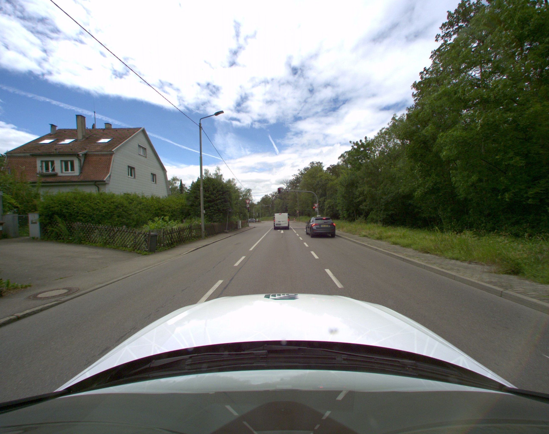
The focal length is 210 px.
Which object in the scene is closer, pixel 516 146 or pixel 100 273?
pixel 100 273

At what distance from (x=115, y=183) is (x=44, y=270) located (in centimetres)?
1714

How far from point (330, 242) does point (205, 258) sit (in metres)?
7.19

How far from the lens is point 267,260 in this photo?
7.14 meters

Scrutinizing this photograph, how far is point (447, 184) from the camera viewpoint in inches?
555

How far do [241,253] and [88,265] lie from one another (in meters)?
5.32

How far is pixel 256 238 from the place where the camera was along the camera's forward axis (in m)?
15.5

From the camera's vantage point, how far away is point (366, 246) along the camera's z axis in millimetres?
9830

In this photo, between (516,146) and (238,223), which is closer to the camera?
(516,146)

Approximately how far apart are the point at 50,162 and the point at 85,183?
4.22m

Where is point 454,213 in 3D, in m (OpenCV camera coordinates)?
(11.95, -0.13, 13.95)

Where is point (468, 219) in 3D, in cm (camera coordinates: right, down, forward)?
(1132, 22, 1224)

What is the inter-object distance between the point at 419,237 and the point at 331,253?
3.86 metres

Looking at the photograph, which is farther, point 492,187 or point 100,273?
point 492,187

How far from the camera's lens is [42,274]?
19.7 ft

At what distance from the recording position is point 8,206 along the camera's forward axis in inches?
434

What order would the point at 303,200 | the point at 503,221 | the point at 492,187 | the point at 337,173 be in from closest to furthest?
1. the point at 492,187
2. the point at 503,221
3. the point at 337,173
4. the point at 303,200

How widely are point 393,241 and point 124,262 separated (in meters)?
11.4

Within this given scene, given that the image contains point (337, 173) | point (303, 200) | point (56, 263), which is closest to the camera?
point (56, 263)

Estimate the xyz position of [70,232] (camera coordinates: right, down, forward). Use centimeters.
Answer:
(-1087, 86, 1073)

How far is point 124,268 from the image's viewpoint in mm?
6945

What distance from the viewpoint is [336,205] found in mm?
38163

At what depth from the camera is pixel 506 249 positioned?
202 inches
